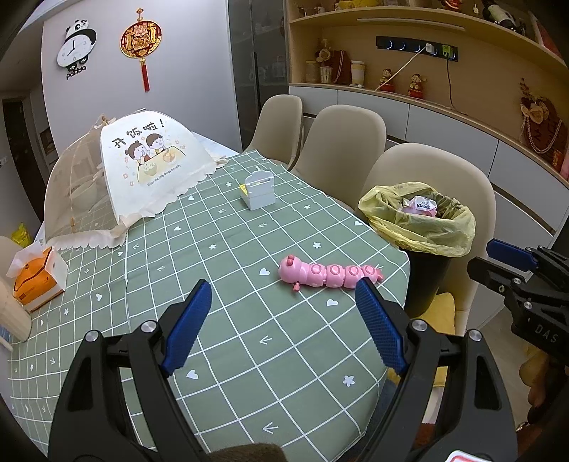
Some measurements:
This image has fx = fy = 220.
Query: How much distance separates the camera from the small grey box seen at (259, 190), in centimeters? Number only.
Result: 42
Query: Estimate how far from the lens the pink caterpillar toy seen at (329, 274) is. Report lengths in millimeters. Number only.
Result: 278
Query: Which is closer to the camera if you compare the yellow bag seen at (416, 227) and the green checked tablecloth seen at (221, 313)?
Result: green checked tablecloth
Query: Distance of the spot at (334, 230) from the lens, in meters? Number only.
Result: 0.38
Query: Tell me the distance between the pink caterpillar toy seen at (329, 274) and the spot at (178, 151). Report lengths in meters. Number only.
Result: 0.52
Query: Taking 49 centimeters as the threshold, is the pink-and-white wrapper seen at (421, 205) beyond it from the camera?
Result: No.
